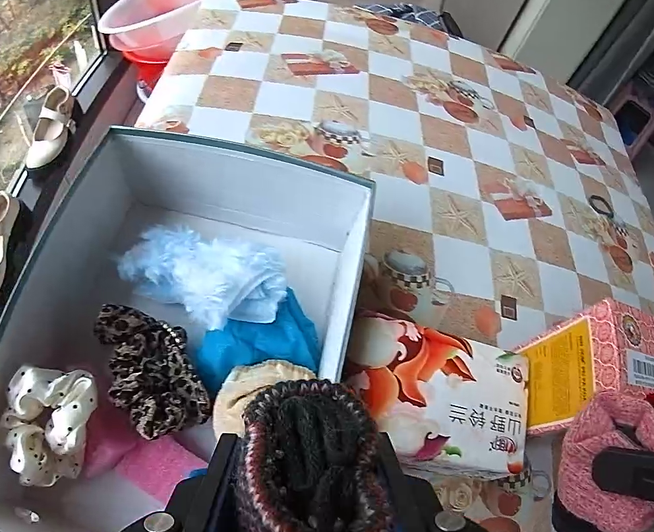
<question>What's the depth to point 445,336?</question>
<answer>27.4 cm.</answer>
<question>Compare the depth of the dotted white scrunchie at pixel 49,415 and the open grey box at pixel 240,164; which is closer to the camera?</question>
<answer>The dotted white scrunchie is closer to the camera.</answer>
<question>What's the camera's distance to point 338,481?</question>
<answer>About 8.1 cm.</answer>
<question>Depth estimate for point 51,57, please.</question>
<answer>The camera is 222.5 cm from point 51,57.</answer>
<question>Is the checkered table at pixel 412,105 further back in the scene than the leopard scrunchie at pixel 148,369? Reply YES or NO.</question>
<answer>YES</answer>
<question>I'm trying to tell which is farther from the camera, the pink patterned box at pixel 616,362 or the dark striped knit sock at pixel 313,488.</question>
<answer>The pink patterned box is further away.</answer>
